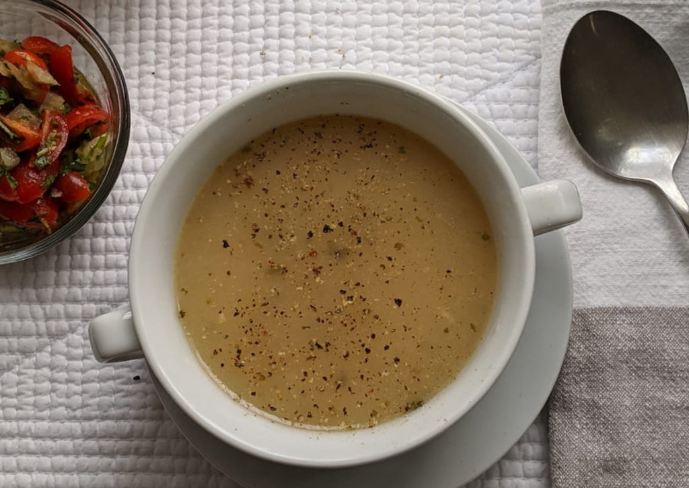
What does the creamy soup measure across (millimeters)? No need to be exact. 93 millimetres
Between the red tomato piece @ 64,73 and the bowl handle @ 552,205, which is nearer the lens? The bowl handle
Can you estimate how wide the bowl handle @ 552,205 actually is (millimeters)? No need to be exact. 15 millimetres
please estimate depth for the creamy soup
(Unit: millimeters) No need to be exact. 333 millimetres
